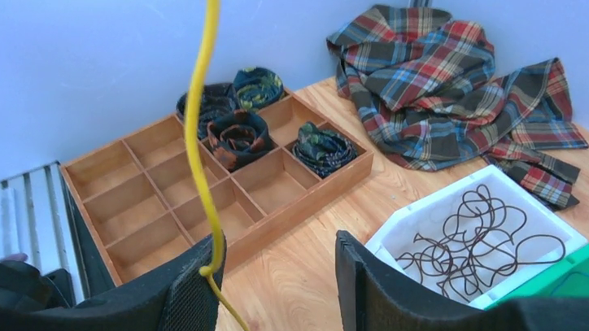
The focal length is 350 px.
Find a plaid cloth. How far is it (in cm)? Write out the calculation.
Position in the image: (442, 81)
Edge pixels: (337, 62), (575, 126)
Apparent size = sqrt((575 - 337)**2 + (126 - 62)**2) = 246 px
Real size ~ 40.0 cm
Distance = focal length * real size / apparent size = 350 * 40.0 / 246 = 56.9 cm
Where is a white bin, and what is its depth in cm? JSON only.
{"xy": [425, 207], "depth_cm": 37.3}
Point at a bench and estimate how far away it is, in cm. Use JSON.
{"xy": [311, 313], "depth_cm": 38.1}
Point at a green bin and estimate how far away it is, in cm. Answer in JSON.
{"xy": [588, 272], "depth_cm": 33.4}
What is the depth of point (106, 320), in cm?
5.3
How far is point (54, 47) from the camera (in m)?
0.444
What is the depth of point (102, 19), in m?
0.450
